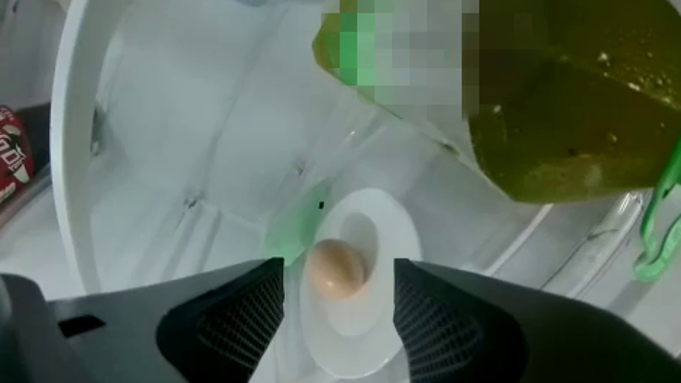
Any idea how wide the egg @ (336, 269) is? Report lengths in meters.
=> 0.051 m
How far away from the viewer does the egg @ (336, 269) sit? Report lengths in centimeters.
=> 16.0 cm
